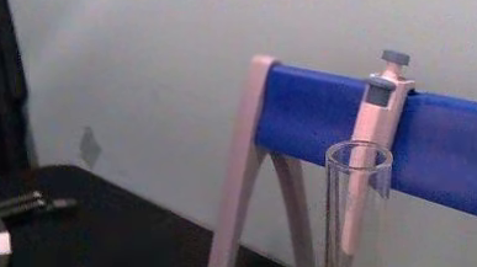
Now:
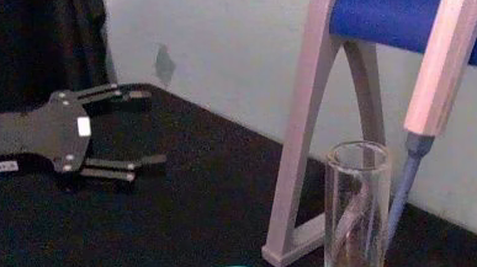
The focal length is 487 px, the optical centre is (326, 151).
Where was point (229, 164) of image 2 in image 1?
[157, 257]
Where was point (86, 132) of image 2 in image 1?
[6, 249]
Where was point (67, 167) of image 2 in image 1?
out of view
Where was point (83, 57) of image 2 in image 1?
[0, 138]
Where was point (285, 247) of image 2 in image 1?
out of view
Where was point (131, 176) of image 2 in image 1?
out of view
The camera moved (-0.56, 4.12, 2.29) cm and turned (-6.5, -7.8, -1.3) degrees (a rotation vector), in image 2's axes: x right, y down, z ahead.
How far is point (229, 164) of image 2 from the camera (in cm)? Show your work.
Same point in image 1: (157, 257)
Lens distortion: small
Corrected for the turn = (157, 257) rotated by (6.5, 7.8, 1.3) degrees = (229, 195)
Disparity in y = 195 - 164 = 31 px
Pixels from centre = 195 - 151 = 44 px
Depth = (focal length * move down - pixels from centre * move ahead) / disparity = (487 * 4.12 - 44 * 2.29) / 31 = (2006.44 - 100.76) / 31 = 1905.68 / 31 = 61.5 cm
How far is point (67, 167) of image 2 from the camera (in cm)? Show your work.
Same point in image 1: out of view, so can't triangulate
Depth by eye ≈ 34.0 cm
